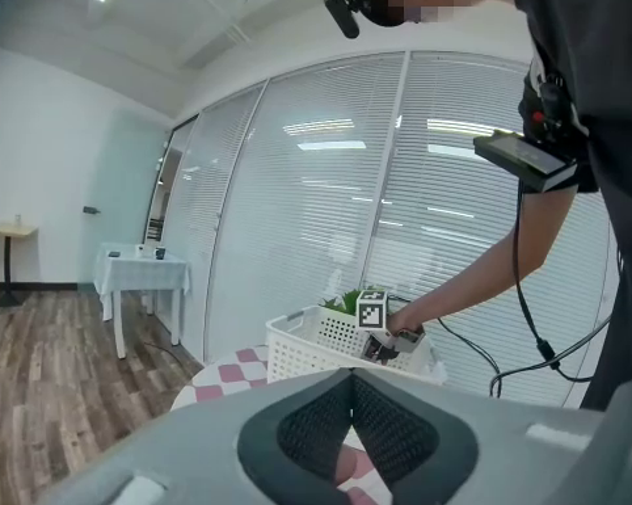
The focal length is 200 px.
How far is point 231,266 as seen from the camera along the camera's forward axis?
4.287 ft

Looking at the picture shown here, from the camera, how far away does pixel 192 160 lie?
183.5cm

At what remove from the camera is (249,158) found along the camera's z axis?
53.31 inches

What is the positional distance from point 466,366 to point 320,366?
70.3 cm

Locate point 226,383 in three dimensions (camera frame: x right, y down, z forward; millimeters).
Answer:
(-250, 334, 451)

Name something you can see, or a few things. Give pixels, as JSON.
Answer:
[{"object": "basket", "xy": [311, 341]}]

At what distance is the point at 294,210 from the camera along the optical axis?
3.599ft

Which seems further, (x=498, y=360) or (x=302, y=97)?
(x=302, y=97)

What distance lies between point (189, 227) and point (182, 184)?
564mm

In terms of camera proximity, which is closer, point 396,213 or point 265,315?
point 396,213

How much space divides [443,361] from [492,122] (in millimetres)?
1142

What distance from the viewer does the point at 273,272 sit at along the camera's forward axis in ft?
3.68

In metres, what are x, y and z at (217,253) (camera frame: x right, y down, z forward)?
(-0.710, 0.001, 1.402)

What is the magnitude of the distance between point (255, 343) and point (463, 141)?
5.132ft

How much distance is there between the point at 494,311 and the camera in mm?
563

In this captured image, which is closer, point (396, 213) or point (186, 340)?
point (396, 213)

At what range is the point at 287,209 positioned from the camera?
1.12 metres

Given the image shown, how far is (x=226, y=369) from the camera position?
51.2cm
